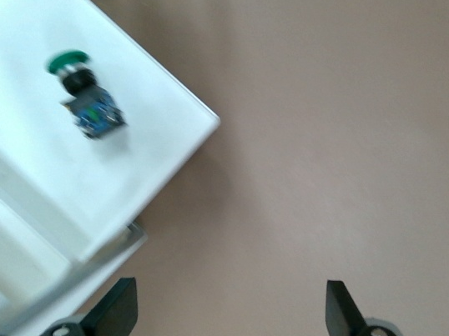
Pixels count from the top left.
(1) Determine whether the drawer at pixel 37,161 is within 60 cm of the end-effector fingertips.
Solution: yep
(2) Point the gripper at the button at pixel 84,94: going by the camera picture, up or down?
Solution: up
(3) Does aligning the hand with the button at pixel 84,94 involve moving right?
Solution: nope
(4) What's the remaining forward stroke to the button at pixel 84,94?
Solution: ~15.3 cm
